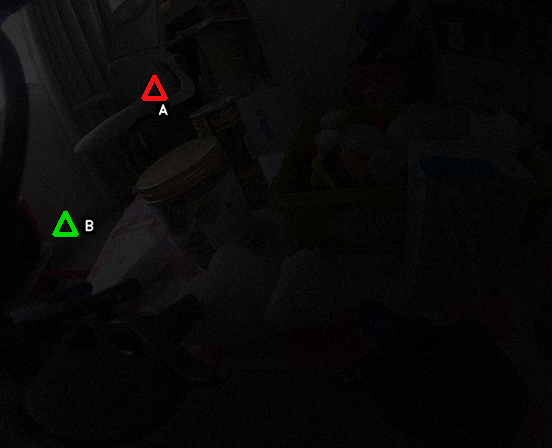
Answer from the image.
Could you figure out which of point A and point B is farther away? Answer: point B
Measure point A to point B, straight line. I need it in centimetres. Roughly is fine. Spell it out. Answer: one hundred one centimetres
